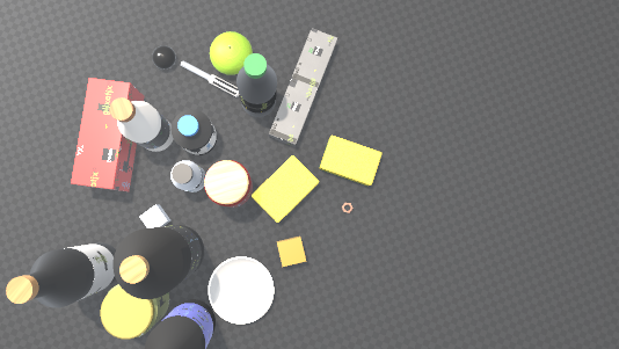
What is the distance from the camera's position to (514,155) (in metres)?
0.982

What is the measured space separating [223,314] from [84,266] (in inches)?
10.07

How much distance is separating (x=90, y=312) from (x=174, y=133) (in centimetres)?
33.4

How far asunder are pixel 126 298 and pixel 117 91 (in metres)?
0.311

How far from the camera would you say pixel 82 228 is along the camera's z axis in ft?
3.020

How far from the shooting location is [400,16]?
3.233 ft

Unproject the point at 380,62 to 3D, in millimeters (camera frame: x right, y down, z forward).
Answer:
(123, -196, 977)

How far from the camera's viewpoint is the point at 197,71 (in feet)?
3.082

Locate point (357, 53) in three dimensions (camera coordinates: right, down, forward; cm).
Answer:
(8.3, -21.0, 97.5)

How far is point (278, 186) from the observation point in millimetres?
916

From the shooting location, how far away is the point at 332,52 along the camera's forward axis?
0.937m

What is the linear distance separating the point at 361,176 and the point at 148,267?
408 mm

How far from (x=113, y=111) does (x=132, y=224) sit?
0.906 feet

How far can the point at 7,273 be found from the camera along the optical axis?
35.69 inches

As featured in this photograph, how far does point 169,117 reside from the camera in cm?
94.4

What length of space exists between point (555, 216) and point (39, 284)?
804 millimetres

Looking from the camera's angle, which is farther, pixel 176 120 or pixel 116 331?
pixel 176 120

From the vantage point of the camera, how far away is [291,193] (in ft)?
3.009

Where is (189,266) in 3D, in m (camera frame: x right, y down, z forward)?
(-0.165, 0.125, 0.766)
